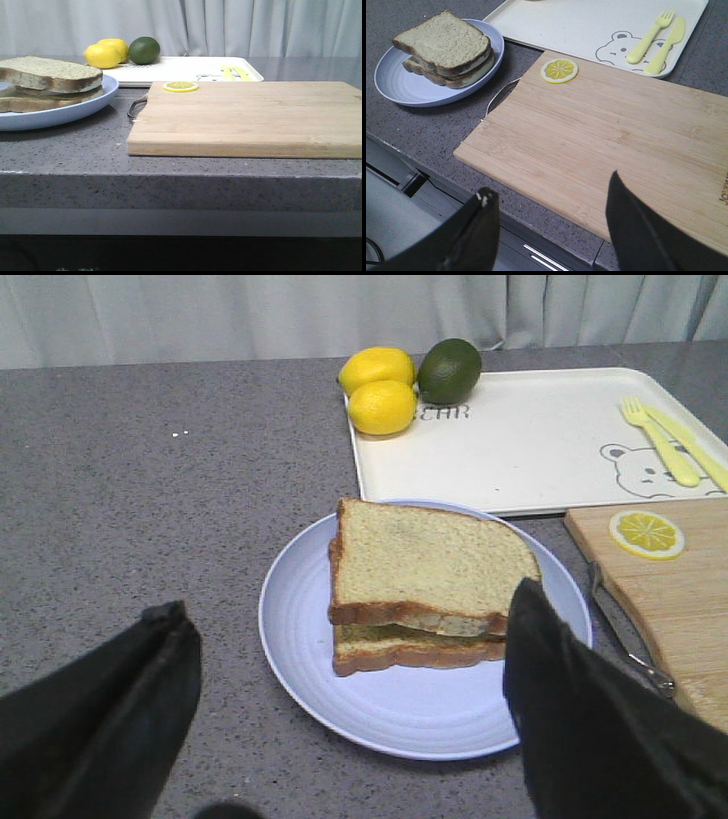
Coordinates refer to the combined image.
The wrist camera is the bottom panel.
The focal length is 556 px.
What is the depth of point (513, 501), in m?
0.52
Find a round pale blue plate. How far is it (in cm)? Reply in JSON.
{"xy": [342, 712], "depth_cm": 34.2}
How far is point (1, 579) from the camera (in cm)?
44.4
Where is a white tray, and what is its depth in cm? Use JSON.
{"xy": [511, 446], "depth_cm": 58.8}
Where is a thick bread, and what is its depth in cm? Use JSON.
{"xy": [425, 559], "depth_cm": 37.9}
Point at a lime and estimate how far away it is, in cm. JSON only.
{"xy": [449, 370], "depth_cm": 61.3}
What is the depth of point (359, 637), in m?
0.37
